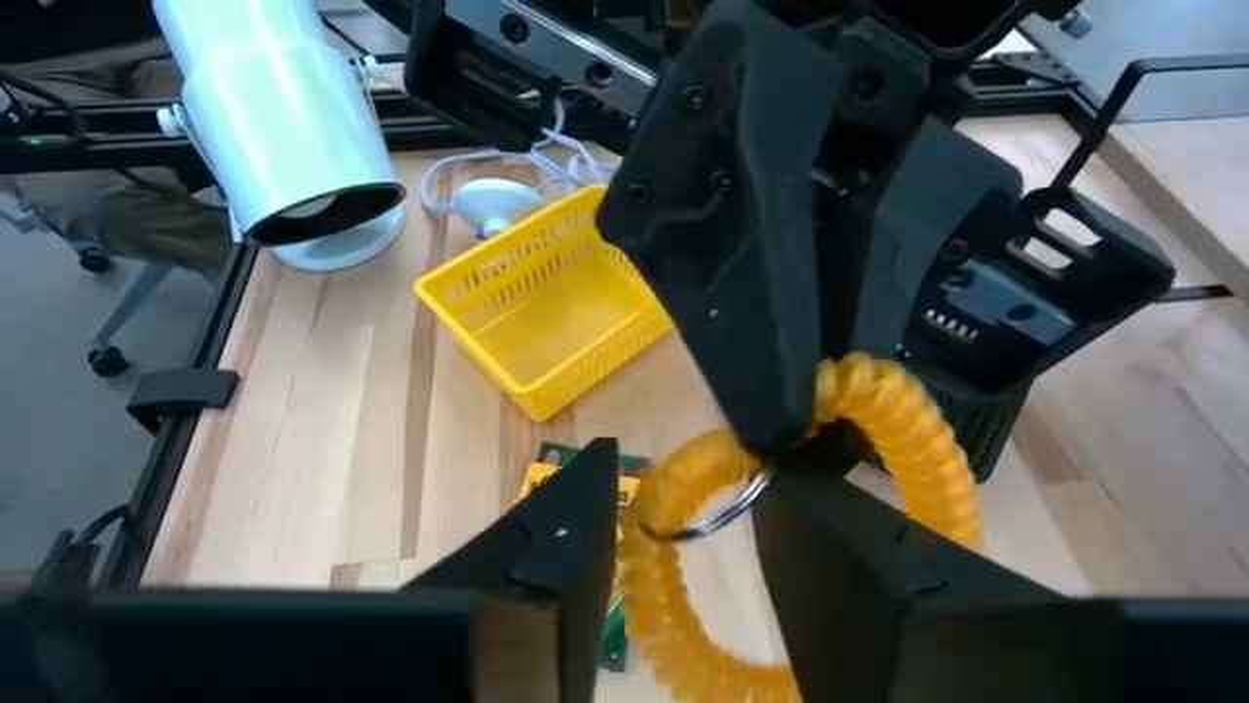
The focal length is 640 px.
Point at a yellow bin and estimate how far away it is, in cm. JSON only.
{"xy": [543, 301], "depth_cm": 44.9}
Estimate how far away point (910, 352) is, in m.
0.178
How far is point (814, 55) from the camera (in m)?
0.119
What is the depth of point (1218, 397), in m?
0.406
